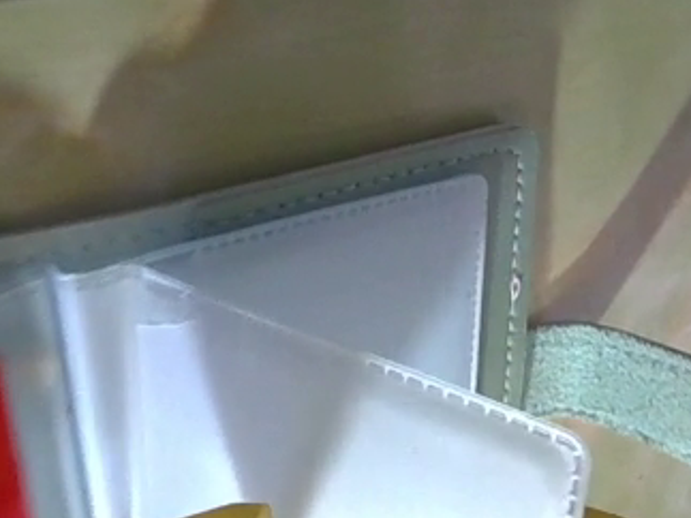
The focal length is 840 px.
Point (484, 486) sits seventy-nine millimetres from the camera.
The segment joining point (649, 349) and point (595, 43) has a length of fifty-six millimetres.
The camera is separated from point (595, 43) by one hundred thirty-seven millimetres.
From the viewpoint of this photo, point (210, 270) is one hundred six millimetres away.
From the lens, point (108, 93) is about ninety-five millimetres away.
Of point (422, 397) and point (649, 349), the one with the larger depth is point (649, 349).
Point (360, 489) appears at a camera distance of eighty-eight millimetres.
